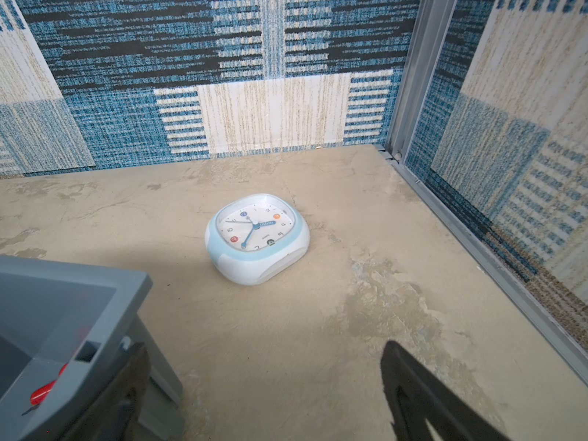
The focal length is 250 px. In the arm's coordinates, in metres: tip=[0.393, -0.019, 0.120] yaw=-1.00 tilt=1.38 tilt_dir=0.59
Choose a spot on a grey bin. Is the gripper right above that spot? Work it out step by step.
Grey bin: at (14, 317)
Where the gripper would land: below the image
Gap right in the image ≈ -0.164 m
Gap up in the image ≈ 0.042 m
Image right, in the arm's axes = (cos(yaw), sin(yaw)) = (cos(-1.00), sin(-1.00)) = (0.540, -0.841)
Image up, in the arm's axes = (-sin(yaw), cos(yaw)) = (0.841, 0.540)
Move = gap right × image right + gap up × image up = -0.164 × (0.540, -0.841) + 0.042 × (0.841, 0.540) = (-0.053, 0.161) m
New position = tip + move = (0.393, -0.019) + (-0.053, 0.161) = (0.340, 0.142) m
Length of the move = √((-0.053)² + 0.161²) = 0.169 m
Lined up (within 0.02 m)? 0.169 ≥ 0.02, so no
